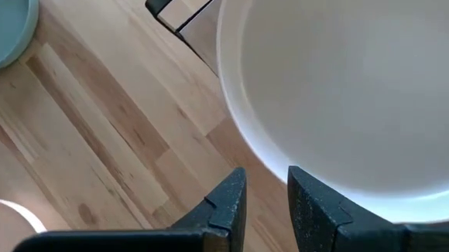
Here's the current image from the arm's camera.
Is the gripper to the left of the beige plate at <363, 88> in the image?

Yes.

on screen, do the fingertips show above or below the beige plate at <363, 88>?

Below.

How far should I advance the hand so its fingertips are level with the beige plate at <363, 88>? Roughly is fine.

Roughly 6 cm.

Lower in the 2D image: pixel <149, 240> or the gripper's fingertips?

Pixel <149, 240>.

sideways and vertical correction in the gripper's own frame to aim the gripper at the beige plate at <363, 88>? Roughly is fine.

Right by 6 cm; up by 3 cm.

